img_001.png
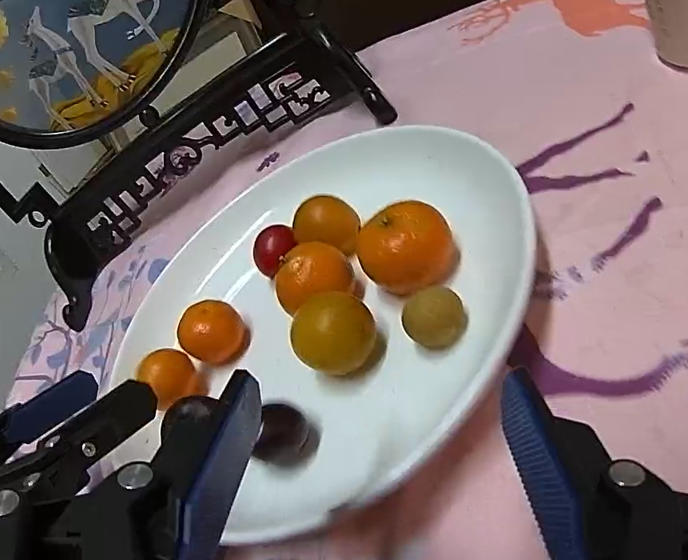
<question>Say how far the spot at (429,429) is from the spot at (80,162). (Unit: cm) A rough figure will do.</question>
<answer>152 cm</answer>
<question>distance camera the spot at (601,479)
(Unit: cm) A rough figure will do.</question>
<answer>7 cm</answer>
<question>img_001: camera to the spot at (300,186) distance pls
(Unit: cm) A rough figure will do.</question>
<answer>34 cm</answer>
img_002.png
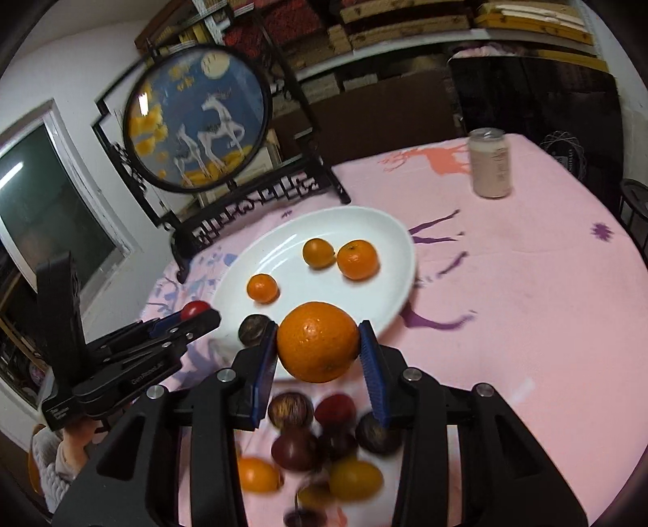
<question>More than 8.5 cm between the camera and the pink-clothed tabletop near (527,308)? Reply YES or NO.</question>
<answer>YES</answer>
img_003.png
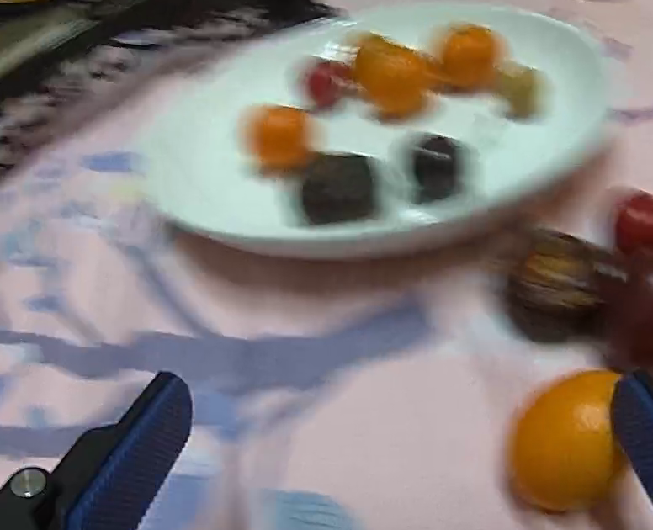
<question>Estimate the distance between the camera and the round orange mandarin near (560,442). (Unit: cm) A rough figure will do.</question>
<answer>11 cm</answer>
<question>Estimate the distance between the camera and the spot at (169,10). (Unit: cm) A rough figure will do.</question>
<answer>42 cm</answer>
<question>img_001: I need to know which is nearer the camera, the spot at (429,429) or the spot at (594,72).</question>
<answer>the spot at (429,429)</answer>
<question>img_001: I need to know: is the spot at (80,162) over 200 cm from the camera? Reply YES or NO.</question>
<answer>NO</answer>
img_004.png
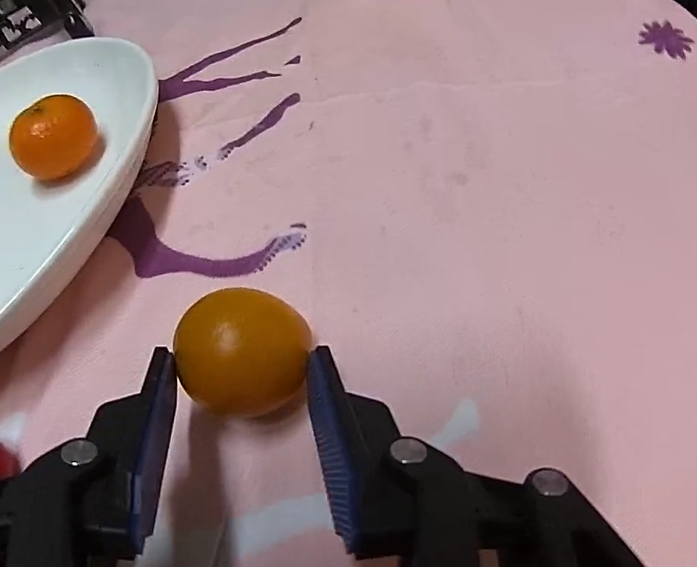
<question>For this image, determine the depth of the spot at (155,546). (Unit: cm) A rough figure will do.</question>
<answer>12 cm</answer>
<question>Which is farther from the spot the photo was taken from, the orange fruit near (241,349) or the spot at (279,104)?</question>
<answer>the spot at (279,104)</answer>
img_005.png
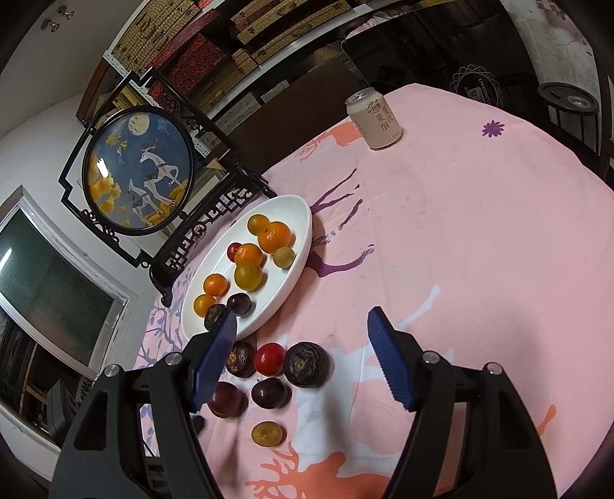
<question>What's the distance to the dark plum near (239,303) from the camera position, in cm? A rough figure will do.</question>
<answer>26 cm</answer>
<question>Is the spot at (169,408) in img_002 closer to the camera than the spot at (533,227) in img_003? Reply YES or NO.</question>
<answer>YES</answer>
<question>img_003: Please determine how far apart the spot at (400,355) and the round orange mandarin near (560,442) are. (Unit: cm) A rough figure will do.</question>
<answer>7 cm</answer>
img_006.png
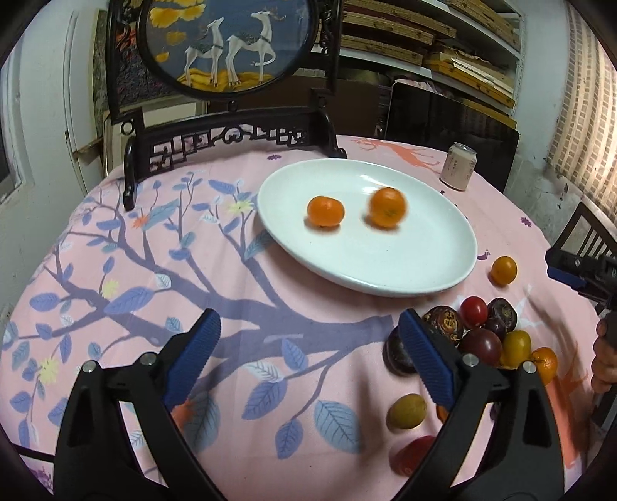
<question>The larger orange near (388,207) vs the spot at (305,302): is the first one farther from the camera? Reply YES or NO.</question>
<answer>YES</answer>
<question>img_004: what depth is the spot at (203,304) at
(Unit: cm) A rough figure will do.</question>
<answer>12 cm</answer>
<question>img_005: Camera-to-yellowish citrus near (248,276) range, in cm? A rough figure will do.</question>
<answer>28 cm</answer>
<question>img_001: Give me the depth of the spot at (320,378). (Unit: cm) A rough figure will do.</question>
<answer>24 cm</answer>
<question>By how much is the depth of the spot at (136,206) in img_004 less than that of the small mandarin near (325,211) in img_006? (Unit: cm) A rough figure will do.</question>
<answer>4 cm</answer>
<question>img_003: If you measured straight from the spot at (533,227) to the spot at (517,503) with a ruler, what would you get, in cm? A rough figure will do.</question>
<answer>12 cm</answer>
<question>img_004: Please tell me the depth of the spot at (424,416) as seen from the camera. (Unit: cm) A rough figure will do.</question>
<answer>13 cm</answer>
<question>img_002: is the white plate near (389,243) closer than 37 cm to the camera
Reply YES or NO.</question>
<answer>YES</answer>
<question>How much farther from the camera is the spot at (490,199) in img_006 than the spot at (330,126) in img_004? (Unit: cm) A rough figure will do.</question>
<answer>21 cm</answer>
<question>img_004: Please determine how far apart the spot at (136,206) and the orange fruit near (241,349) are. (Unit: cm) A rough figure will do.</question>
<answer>11 cm</answer>
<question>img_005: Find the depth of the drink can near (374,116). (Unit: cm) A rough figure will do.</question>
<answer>30 cm</answer>
